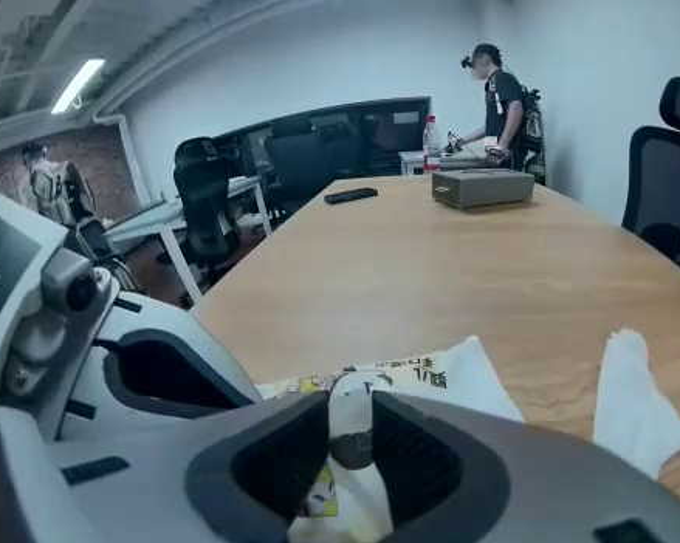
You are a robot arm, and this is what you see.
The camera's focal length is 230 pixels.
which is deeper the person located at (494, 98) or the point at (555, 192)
Between the point at (555, 192) and the person located at (494, 98), the one that lies farther from the camera is the person located at (494, 98).
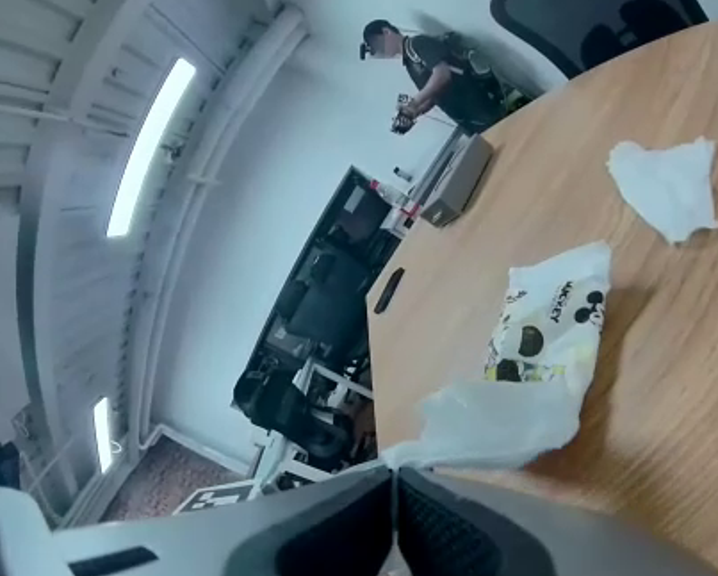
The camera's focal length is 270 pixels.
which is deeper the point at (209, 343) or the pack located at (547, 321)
Between the pack located at (547, 321) and the point at (209, 343), the one that lies farther from the camera is the point at (209, 343).
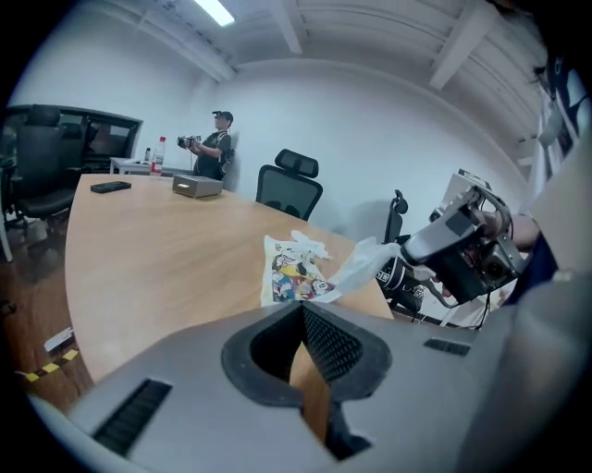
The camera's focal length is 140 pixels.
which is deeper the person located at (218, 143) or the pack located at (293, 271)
Between the pack located at (293, 271) and the person located at (218, 143), the one that lies farther from the camera is the person.
